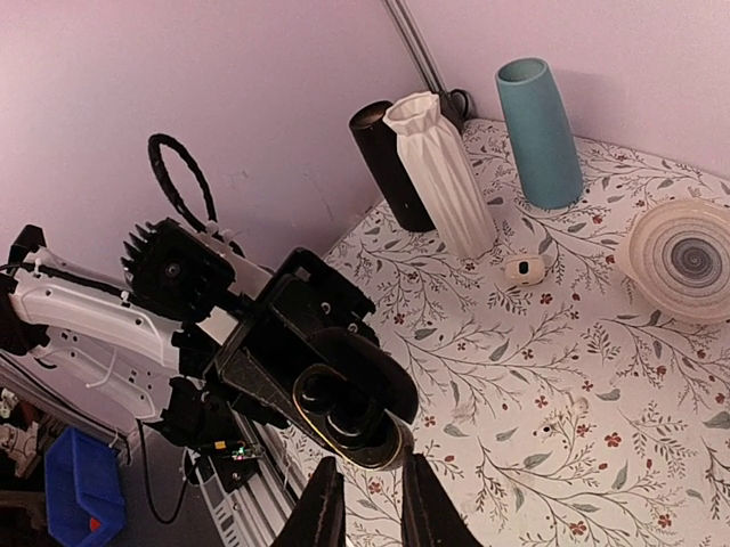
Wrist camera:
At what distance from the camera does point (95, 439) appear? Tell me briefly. Estimated at 627 mm.
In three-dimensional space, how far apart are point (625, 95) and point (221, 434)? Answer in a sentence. That's roughly 804 mm.
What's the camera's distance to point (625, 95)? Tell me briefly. 459 mm, roughly.
